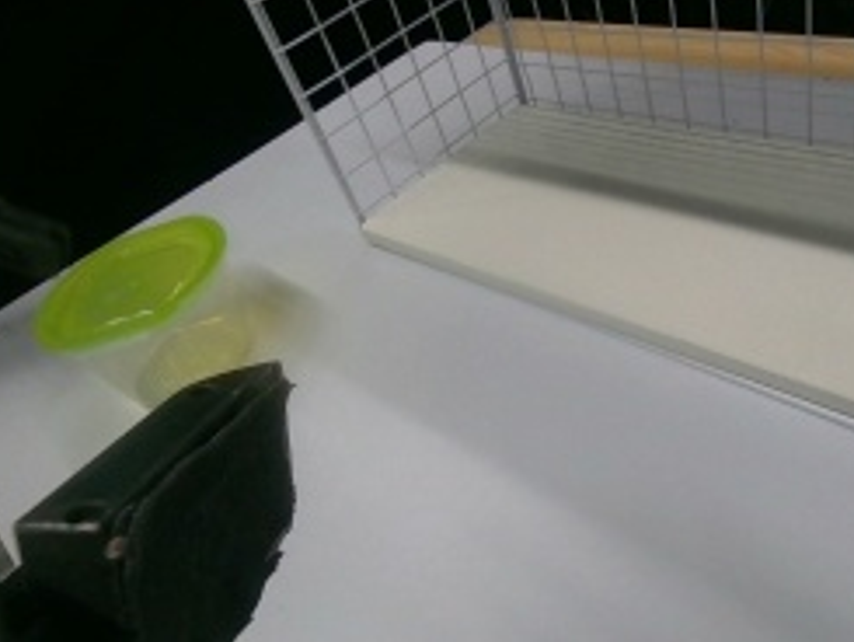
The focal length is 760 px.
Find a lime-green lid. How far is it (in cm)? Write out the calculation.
Location: (134, 284)
Endpoints: (38, 339), (223, 234)
Span in pixels = sqrt((223 - 38)^2 + (339 - 234)^2) = 213 px
Real span ≈ 10.1 cm
Distance = focal length * real span / span in pixels = 760 * 10.1 / 213 = 36.0 cm
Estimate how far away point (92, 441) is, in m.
0.401
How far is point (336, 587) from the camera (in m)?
0.291
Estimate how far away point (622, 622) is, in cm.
25.0
